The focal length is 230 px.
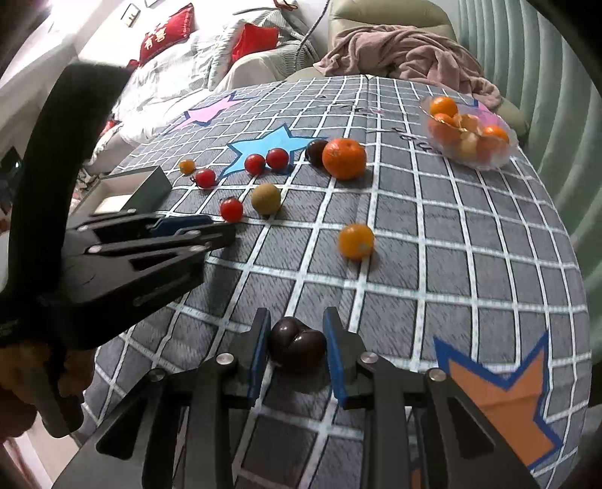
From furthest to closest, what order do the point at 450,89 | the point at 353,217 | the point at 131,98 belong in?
the point at 131,98 > the point at 450,89 > the point at 353,217

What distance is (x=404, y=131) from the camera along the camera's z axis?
23.6cm

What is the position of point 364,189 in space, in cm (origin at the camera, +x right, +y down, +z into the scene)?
(5.7, -5.7, 18.2)

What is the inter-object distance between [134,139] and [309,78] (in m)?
1.419

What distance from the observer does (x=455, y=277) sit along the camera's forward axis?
0.410ft

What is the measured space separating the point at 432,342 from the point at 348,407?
73mm

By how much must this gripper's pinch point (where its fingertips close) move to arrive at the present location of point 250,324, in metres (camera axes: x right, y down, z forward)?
(-0.028, 0.004, 0.005)

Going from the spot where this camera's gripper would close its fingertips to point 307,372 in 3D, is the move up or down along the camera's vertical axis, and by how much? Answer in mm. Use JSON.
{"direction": "down", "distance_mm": 24}

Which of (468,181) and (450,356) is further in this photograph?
(468,181)

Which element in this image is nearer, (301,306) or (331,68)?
(301,306)

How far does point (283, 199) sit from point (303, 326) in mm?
118

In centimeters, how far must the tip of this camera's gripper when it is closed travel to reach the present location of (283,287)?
2.5

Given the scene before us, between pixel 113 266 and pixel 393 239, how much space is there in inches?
6.31

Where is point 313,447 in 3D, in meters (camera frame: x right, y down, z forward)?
(0.009, 0.095, 0.087)

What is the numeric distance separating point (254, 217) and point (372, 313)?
11.8 cm

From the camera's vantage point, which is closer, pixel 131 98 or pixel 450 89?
pixel 450 89

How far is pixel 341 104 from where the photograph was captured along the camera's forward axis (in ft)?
1.005

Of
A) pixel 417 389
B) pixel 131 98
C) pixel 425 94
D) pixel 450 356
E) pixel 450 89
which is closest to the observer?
pixel 417 389

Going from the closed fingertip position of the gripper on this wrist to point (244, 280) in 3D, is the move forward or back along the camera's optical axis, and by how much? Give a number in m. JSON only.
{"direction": "forward", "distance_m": 0.024}

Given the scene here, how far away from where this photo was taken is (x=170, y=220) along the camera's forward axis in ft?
0.486

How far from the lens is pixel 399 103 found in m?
0.294

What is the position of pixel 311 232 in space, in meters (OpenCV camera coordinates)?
(0.012, -0.018, 0.166)

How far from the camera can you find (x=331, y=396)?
102 millimetres

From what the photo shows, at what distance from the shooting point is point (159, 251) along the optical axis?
9.1cm

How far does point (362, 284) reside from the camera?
136mm

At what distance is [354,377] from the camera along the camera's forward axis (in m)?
0.071

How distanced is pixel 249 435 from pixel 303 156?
0.800 ft
